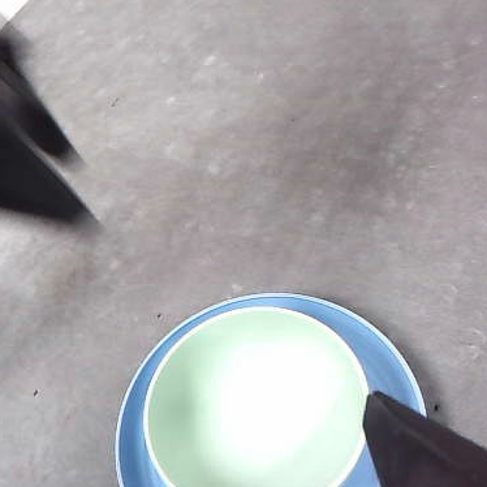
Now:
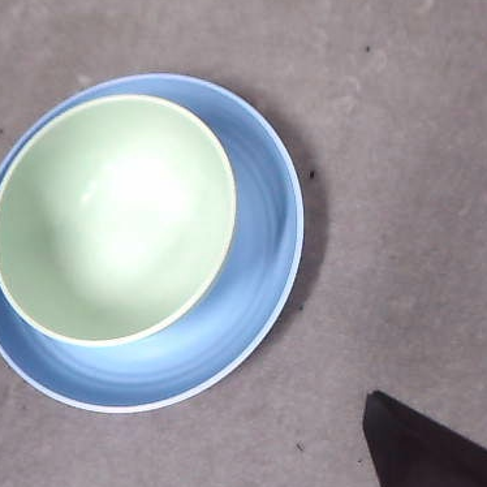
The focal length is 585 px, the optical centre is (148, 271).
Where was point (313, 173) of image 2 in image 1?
[437, 406]
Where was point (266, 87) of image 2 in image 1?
[398, 323]
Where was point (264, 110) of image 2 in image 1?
[396, 342]
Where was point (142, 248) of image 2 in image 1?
[269, 440]
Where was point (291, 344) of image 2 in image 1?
out of view
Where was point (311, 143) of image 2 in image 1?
[438, 380]
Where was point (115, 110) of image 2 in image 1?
[267, 318]
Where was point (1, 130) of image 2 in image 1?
[159, 315]
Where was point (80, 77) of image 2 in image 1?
[233, 284]
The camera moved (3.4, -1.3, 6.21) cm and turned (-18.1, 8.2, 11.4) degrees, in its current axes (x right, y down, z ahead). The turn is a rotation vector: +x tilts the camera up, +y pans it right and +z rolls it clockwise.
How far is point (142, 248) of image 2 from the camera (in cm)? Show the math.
Match in image 1: (269, 440)
Lens distortion: small
Corrected for the turn = (269, 440) rotated by (18.1, -8.2, -11.4) degrees = (192, 233)
Shift in x = 192 − 142 = 50 px
Pixels from centre = 192 − 148 = 44 px
Depth = (focal length × move right − pixels from centre × move ahead) ÷ shift = (585 × 3.4 − 44 × 6.21) ÷ 50 = (1989 − 273.24) ÷ 50 = 1715.76 ÷ 50 = 34.3 cm
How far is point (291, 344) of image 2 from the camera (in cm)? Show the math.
Match in image 1: out of view, so can't triangulate
Estimated depth ≈ 31.5 cm
